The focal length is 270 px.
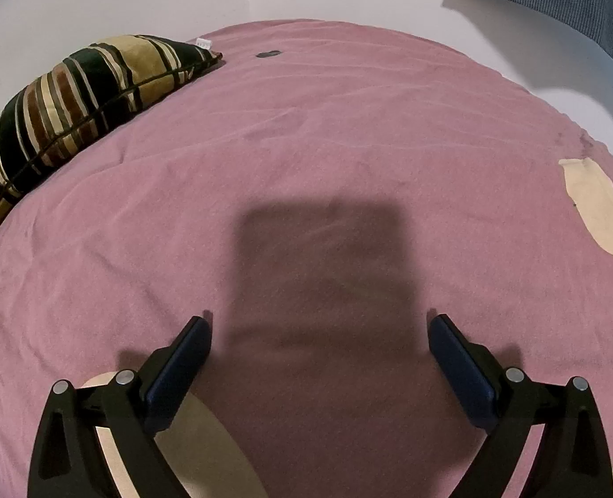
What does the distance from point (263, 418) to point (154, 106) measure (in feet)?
0.947

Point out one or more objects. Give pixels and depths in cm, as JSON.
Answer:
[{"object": "pink bedcover", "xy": [339, 132], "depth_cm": 15.4}]

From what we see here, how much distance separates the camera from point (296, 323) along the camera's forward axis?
96mm

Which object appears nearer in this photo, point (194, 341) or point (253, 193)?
point (194, 341)

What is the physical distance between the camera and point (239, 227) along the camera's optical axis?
120 mm

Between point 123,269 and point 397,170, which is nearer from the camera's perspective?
point 123,269

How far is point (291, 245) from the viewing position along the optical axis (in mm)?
114

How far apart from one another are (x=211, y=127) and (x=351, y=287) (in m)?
0.147

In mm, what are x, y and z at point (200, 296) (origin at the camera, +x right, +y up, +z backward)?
(-42, -19, -102)

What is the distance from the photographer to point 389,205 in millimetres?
122

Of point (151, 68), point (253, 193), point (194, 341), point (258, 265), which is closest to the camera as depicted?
point (194, 341)

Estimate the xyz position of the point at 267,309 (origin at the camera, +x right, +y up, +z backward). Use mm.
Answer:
(-15, -22, -99)

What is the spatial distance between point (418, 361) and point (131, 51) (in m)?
0.388

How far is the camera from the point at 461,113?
0.166 metres

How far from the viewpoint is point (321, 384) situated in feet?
0.277

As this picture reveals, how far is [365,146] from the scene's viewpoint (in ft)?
0.479

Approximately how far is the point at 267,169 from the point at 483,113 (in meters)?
0.181

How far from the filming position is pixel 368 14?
414 millimetres
